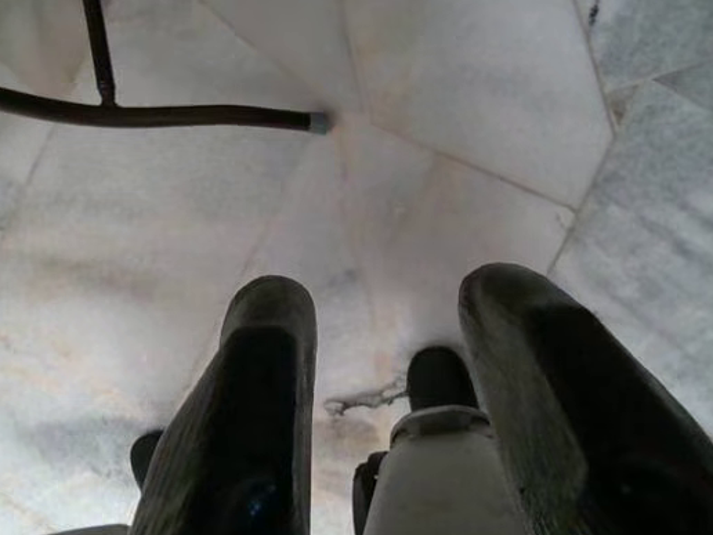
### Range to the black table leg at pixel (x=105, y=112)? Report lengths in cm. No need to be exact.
About 53 centimeters.

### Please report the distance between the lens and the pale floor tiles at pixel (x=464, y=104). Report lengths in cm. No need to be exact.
About 65 centimeters.

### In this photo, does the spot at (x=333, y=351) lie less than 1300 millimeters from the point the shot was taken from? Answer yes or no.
Yes.

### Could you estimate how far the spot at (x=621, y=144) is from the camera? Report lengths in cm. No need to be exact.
About 63 centimeters.

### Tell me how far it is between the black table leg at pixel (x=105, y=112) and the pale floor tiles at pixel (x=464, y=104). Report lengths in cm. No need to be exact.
About 39 centimeters.

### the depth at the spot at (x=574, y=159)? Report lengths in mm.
About 638 millimeters.

